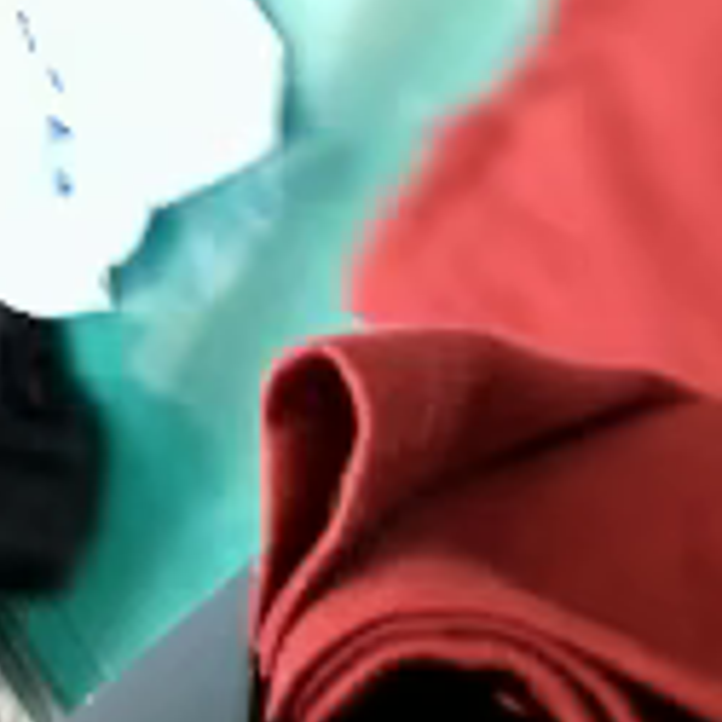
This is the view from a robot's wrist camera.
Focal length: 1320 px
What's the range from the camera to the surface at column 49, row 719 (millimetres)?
602
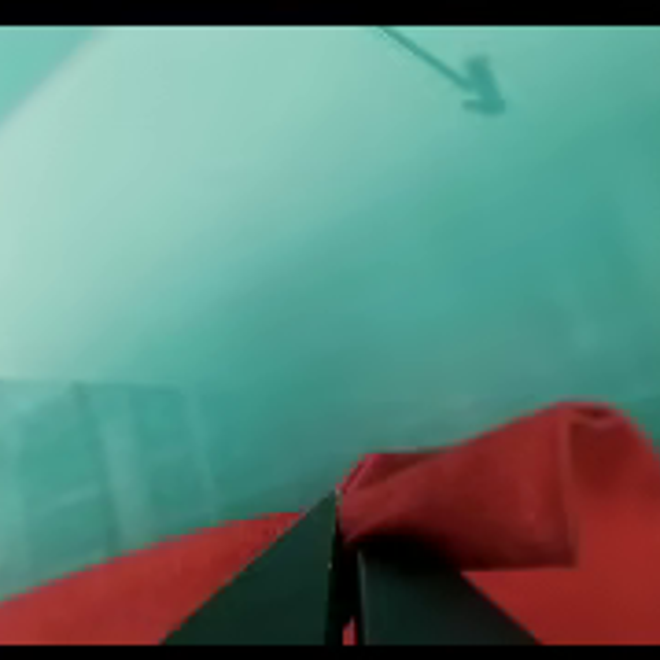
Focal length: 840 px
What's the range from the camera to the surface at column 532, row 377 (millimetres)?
253
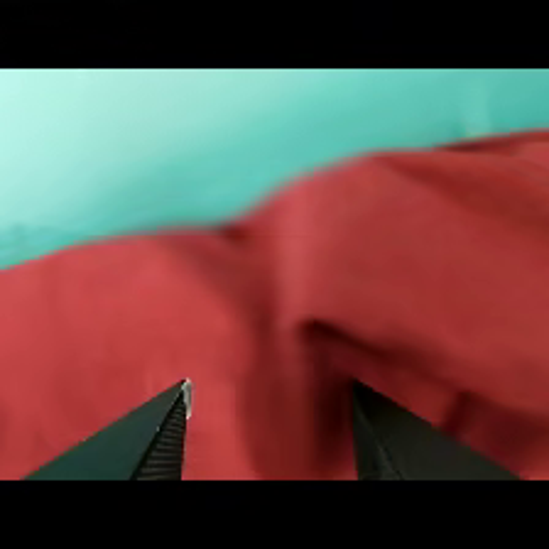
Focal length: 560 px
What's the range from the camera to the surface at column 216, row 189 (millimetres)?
308
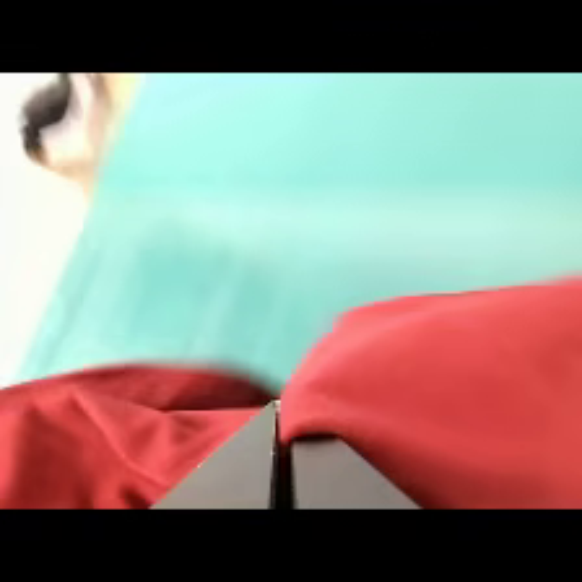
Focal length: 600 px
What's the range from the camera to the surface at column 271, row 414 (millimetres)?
156
